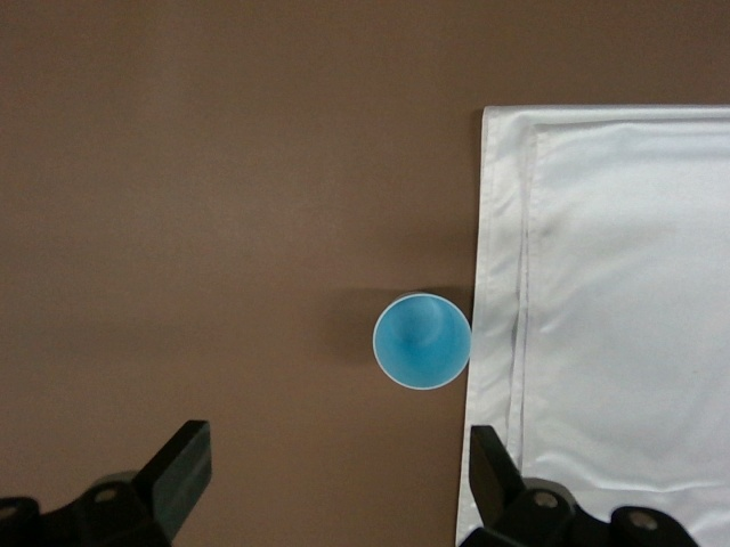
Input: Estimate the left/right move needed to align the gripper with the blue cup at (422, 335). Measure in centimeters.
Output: Approximately 6.2cm right.
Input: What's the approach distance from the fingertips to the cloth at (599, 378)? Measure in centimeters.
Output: Roughly 25.6cm ahead of the tips.
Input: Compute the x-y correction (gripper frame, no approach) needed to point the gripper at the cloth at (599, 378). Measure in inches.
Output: It's 9.2in right and 2.3in down.
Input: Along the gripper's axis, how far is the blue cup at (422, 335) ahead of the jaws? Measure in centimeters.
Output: That'd be 26.3cm.
